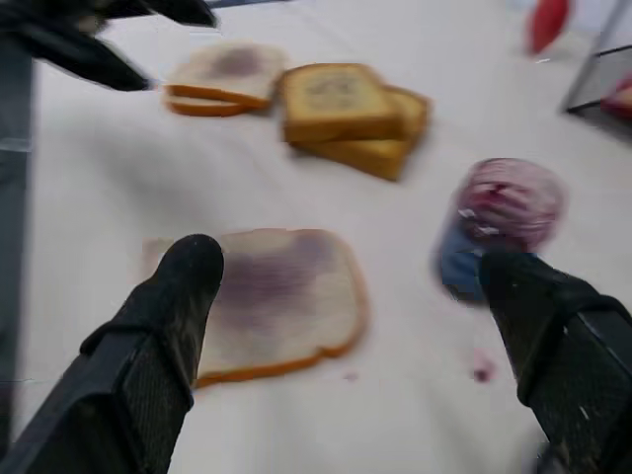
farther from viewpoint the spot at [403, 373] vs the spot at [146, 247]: spot at [146, 247]
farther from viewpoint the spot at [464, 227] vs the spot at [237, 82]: spot at [237, 82]
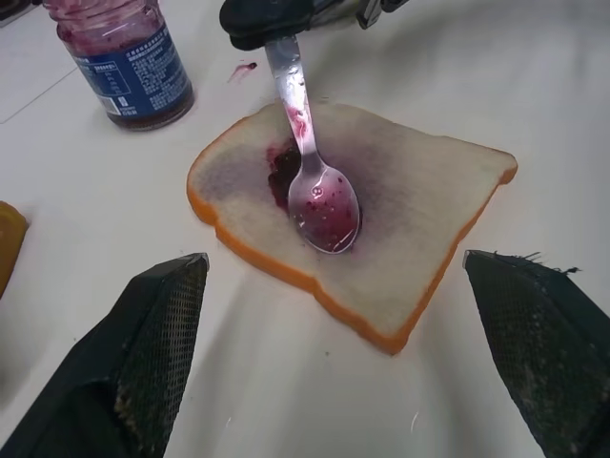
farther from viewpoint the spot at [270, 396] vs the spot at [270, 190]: spot at [270, 190]
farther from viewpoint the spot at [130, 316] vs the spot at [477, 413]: spot at [477, 413]
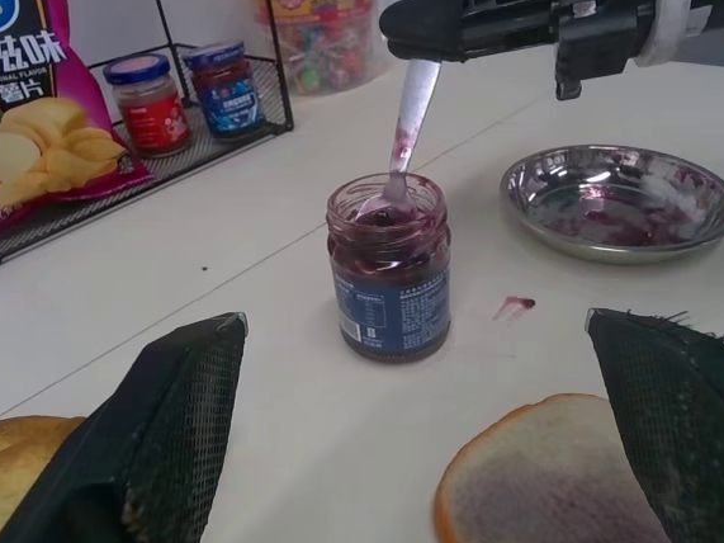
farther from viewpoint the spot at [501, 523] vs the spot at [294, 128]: spot at [294, 128]
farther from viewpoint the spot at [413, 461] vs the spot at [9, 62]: spot at [9, 62]
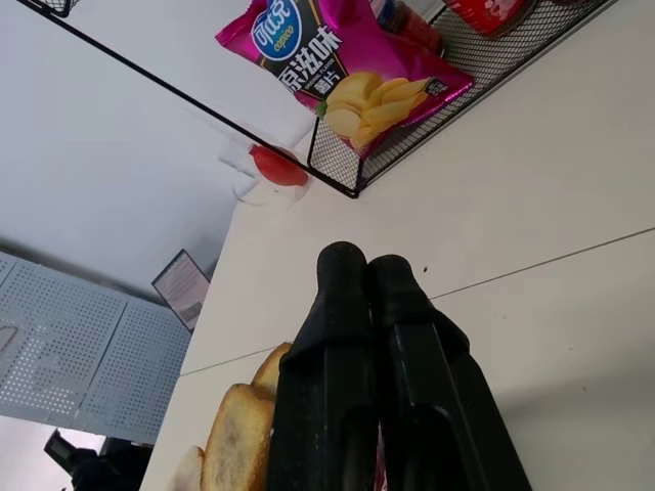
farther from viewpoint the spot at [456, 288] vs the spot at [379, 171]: spot at [379, 171]
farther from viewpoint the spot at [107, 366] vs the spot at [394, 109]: spot at [107, 366]
